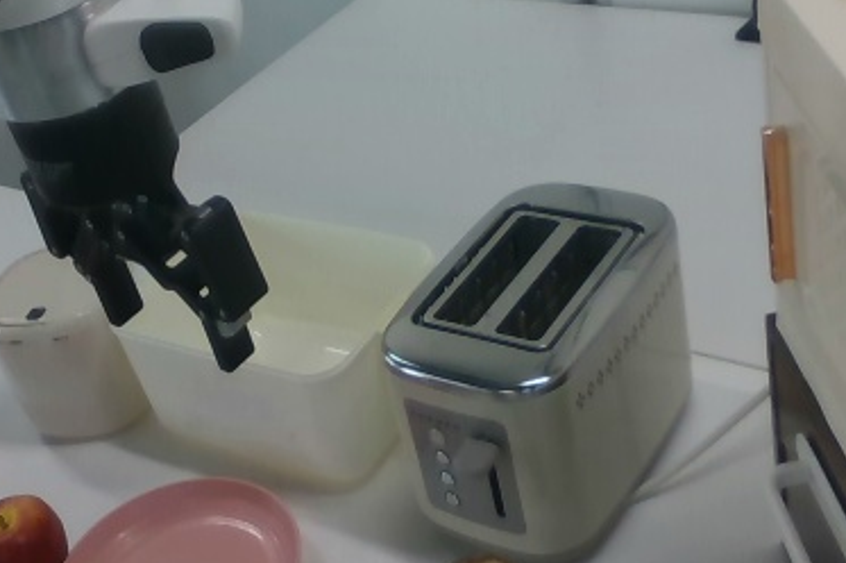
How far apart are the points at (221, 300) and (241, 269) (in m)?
0.020
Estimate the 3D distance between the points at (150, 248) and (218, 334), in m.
0.058
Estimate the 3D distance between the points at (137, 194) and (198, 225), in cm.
3.5
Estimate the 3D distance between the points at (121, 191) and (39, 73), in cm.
7.5
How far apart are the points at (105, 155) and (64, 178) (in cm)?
2.4
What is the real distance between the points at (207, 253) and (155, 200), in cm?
3.8
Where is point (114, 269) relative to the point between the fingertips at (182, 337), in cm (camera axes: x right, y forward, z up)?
-3.9, 1.0, 3.7
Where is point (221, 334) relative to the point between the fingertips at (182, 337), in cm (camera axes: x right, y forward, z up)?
2.5, -5.0, 0.4
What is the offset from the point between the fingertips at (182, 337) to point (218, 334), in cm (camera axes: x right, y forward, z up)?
2.4, -5.1, 0.4
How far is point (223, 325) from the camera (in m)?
0.701
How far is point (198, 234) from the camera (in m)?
0.654
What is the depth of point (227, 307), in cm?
67.4
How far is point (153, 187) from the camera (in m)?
0.667
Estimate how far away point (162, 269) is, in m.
0.687
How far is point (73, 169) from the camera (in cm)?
65.0
